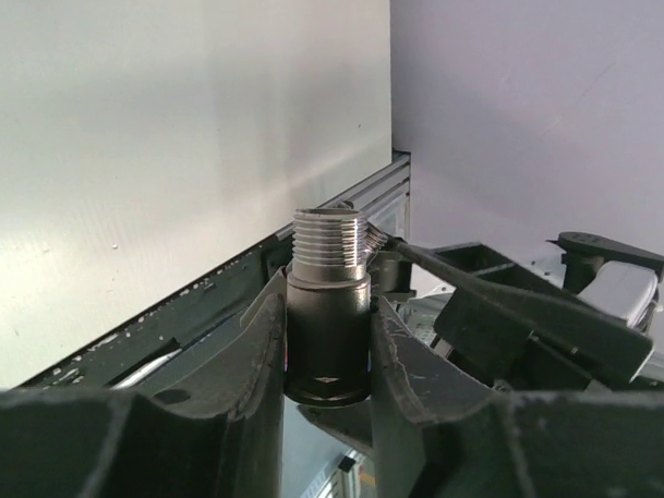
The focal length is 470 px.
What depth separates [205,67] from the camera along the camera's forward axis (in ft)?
1.445

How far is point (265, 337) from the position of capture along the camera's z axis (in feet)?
0.342

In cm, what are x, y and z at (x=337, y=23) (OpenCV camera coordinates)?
(0.7, -28.9, 59.7)

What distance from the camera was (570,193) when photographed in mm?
731

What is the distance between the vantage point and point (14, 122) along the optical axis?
0.317 meters

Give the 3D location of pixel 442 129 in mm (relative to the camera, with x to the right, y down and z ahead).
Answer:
(189, -205, 799)

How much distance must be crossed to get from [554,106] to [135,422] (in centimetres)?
77.2

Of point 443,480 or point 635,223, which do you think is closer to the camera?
point 443,480

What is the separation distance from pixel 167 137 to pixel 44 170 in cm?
11.1

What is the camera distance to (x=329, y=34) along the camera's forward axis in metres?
0.590

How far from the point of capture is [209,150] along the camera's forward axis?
1.530 ft

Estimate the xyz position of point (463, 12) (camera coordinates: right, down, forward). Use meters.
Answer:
(0.199, -0.357, 0.700)

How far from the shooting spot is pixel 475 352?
0.263 meters

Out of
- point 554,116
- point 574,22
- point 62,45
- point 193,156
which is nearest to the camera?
point 62,45

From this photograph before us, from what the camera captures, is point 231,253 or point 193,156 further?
point 231,253

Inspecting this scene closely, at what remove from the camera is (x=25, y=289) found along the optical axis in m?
0.345

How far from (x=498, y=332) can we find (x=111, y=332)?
0.330 m

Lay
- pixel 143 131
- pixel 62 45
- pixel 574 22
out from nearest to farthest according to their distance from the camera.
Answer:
pixel 62 45
pixel 143 131
pixel 574 22

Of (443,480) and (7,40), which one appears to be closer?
(443,480)

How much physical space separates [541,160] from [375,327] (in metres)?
0.716

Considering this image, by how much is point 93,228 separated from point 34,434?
38.9cm

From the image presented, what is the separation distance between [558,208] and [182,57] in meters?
0.611

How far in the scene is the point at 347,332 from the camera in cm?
12.0
